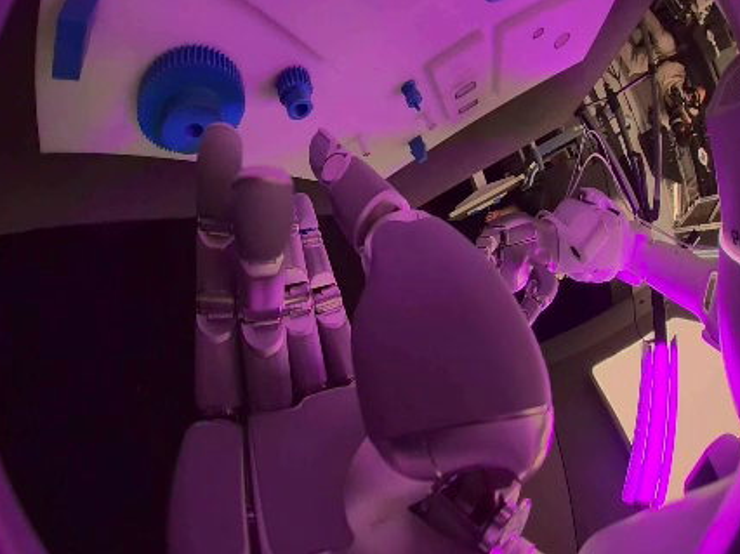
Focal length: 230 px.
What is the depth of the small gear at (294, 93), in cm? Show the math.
Actual size ≈ 2.5 cm
Opposite edges: (294, 66), (294, 118)
Apparent size = 118 - 66 = 52 px
Distance = focal length * actual size / apparent size = 230 * 2.5 / 52 = 11.1 cm
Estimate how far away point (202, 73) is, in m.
0.08
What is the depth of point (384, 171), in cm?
32.1
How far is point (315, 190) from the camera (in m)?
0.29
